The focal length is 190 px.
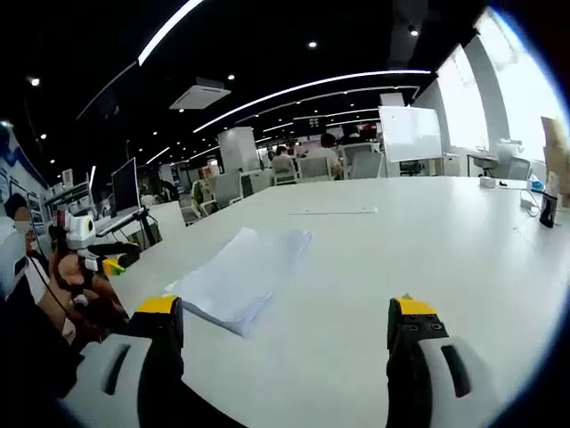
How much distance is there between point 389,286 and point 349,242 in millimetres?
169

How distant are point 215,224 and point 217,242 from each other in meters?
0.204

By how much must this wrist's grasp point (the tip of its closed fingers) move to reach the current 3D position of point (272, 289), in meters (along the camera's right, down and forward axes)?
(-0.032, 0.062, 0.162)

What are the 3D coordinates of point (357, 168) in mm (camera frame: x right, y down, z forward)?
(561, -374, 1357)

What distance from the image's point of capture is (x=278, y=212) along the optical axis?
71.8 cm

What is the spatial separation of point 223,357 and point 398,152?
206.8cm

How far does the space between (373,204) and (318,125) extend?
2.821m

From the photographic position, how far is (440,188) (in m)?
0.617

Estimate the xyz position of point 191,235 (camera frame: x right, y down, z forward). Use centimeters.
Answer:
(-36.2, 7.2, 65.5)

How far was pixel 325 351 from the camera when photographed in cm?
16.8

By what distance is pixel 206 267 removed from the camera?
0.397 m

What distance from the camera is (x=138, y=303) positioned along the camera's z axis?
0.280 m

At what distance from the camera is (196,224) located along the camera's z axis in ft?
2.627

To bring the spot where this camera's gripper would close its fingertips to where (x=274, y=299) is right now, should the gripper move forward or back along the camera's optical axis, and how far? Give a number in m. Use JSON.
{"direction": "forward", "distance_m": 0.148}

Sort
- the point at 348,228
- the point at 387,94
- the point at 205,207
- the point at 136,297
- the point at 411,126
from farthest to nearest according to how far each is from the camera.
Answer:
the point at 387,94 → the point at 205,207 → the point at 411,126 → the point at 348,228 → the point at 136,297

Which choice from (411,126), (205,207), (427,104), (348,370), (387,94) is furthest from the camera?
(387,94)

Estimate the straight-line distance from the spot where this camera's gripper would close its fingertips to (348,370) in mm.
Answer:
116

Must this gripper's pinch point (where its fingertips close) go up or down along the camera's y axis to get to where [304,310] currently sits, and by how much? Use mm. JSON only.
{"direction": "down", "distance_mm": 76}

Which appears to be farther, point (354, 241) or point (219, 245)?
point (219, 245)

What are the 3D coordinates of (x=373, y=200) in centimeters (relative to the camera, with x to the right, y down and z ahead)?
(32.5, -6.2, 63.9)

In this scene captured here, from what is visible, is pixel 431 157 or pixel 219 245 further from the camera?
pixel 431 157

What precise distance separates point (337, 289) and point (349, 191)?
0.642 meters

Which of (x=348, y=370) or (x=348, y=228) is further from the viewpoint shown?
(x=348, y=228)

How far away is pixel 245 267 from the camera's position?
373 mm

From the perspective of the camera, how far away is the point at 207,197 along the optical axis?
2684 millimetres

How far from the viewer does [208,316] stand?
24.0cm

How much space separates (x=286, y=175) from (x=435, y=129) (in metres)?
2.840
